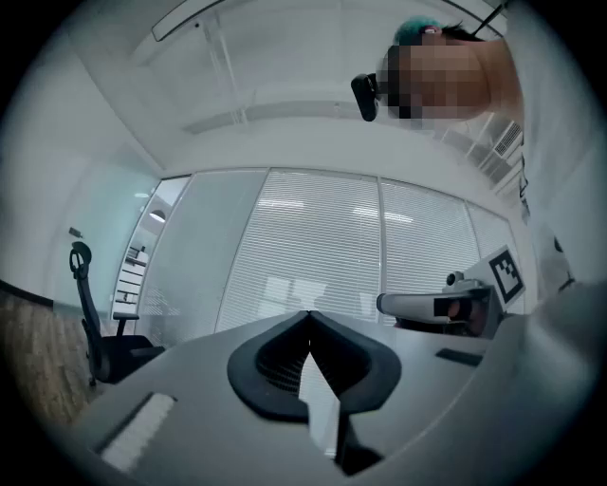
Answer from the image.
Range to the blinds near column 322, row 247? It's 40.9 inches away.
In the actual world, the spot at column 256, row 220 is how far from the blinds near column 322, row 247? It's about 23.6 inches.
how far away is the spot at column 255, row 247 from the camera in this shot Roughly 42.5 inches from the viewpoint.
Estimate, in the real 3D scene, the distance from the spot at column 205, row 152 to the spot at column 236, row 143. 21.3 inches or so.
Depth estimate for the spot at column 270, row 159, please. About 55.3 inches.
